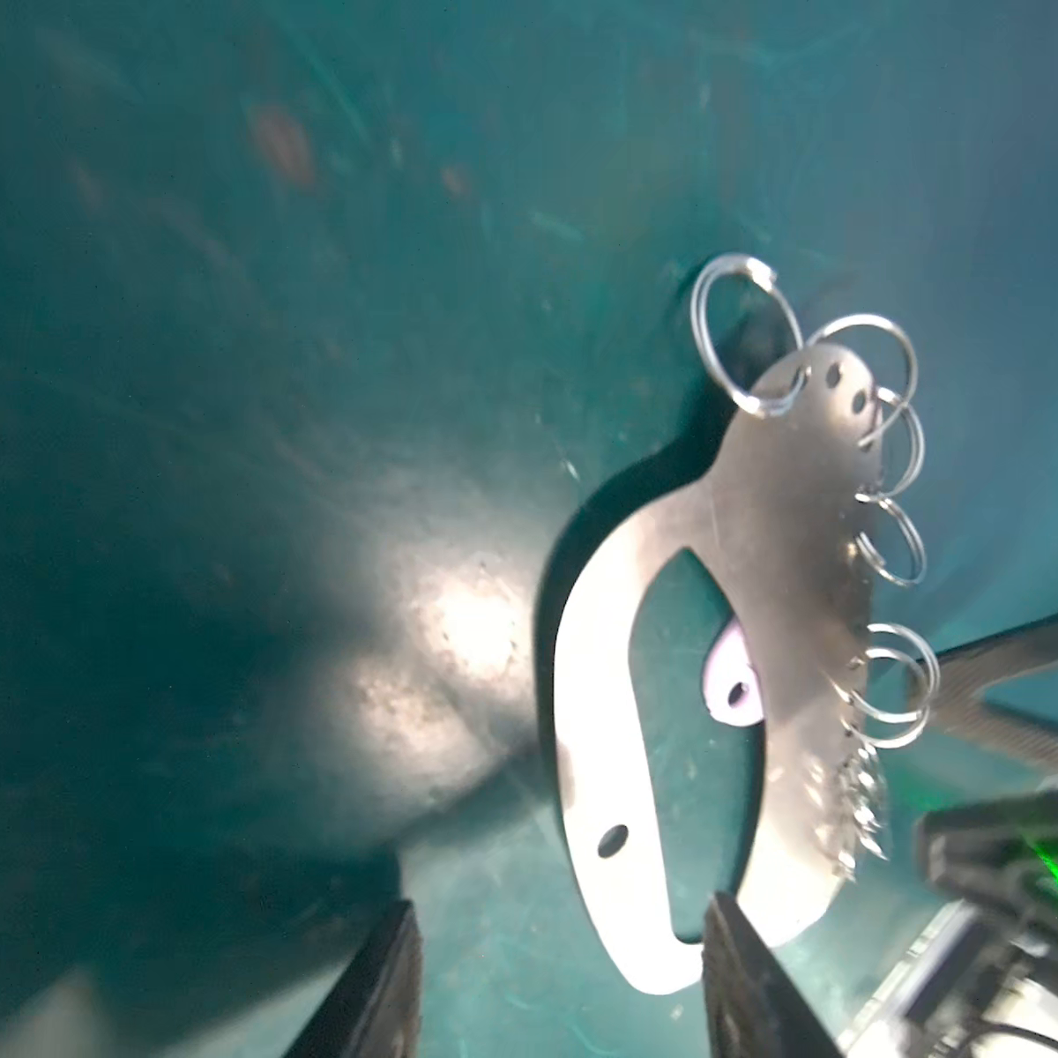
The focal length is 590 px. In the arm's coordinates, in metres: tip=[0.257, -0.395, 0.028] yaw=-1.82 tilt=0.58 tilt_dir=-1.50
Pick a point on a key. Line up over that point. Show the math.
Key: at (731, 681)
Spot straight below the gripper: (504, 870)
Error right in the picture ≈ 0.052 m
Error up in the picture ≈ 0.023 m
Picture right, in the arm's axes = (cos(yaw), sin(yaw)) = (cos(-1.82), sin(-1.82)) = (-0.247, -0.969)
Picture up, in the arm's axes = (-sin(yaw), cos(yaw)) = (0.969, -0.247)
Move = error right × picture right + error up × picture up = 0.052 × (-0.247, -0.969) + 0.023 × (0.969, -0.247) = (0.009, -0.056) m
Goal = tip + move = (0.257, -0.395) + (0.009, -0.056) = (0.266, -0.451) m
Distance to move = √(0.009² + (-0.056)²) = 0.057 m
Lined up already (within 0.02 m)? 0.057 ≥ 0.02, so no
